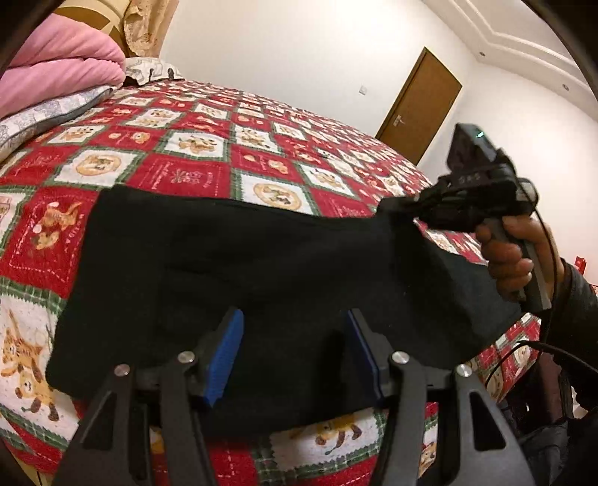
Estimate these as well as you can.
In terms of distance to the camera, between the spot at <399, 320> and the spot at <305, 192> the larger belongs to the spot at <305, 192>.
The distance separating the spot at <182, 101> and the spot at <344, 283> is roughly 55.4 cm.
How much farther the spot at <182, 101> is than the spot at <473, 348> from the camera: 22.6 cm.
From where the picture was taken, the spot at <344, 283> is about 15.7 cm away.
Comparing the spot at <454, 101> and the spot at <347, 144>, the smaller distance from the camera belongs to the spot at <347, 144>.
